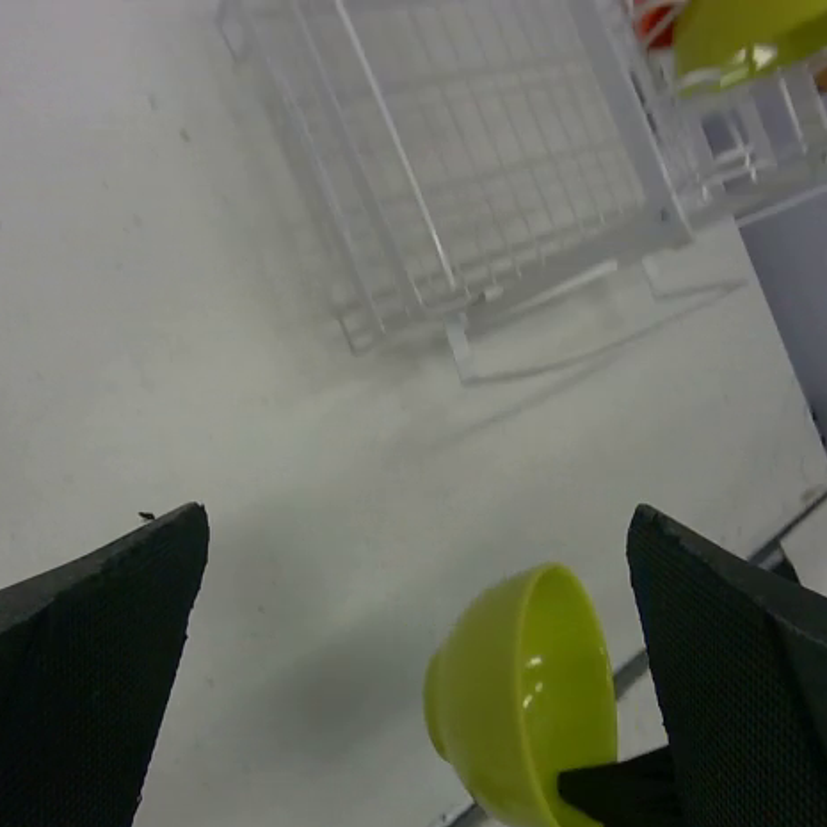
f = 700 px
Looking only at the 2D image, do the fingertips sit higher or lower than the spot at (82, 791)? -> higher
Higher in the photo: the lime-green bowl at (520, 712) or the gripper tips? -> the gripper tips
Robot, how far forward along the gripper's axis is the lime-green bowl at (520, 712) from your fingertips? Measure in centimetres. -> approximately 0.9cm
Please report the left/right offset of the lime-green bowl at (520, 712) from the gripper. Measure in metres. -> right 0.034m
